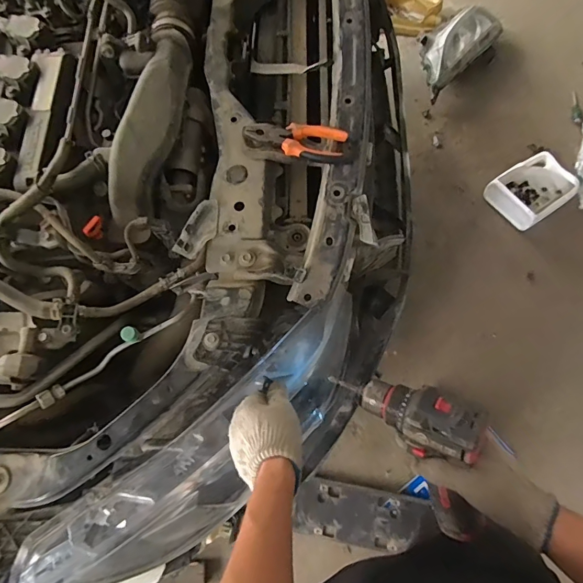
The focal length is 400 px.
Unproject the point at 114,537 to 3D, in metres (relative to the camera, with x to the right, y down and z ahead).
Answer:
(-0.209, 0.290, 0.477)

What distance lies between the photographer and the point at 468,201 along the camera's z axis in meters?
1.55

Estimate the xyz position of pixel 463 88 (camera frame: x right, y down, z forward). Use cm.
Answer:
(70.8, -83.7, 166.6)

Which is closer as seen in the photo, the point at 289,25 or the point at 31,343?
the point at 31,343

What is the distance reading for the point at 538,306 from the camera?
1.37 meters

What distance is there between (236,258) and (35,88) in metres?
0.42

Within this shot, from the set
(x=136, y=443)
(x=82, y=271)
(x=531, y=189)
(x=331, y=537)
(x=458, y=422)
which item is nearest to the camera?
(x=458, y=422)

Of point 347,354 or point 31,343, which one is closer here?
point 31,343

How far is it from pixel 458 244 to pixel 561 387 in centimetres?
57.1

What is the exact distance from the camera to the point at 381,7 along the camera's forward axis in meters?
1.02

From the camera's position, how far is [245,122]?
1.976 feet

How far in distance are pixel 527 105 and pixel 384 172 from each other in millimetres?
1121

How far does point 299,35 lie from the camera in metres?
0.72

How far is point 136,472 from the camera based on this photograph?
0.47 m

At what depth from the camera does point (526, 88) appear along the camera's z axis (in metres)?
1.71

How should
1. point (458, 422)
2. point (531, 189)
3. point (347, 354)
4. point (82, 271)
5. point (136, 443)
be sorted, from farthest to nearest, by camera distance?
point (531, 189), point (347, 354), point (82, 271), point (136, 443), point (458, 422)

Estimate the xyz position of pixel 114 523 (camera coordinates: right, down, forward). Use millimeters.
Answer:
(-208, 272, 474)

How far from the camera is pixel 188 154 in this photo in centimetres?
63.9

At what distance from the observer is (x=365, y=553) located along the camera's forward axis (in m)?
1.08

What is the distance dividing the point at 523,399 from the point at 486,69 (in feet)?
4.35

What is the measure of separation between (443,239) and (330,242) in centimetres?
107.0

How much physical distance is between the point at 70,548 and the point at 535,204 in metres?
1.69

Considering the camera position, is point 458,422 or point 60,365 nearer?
point 458,422
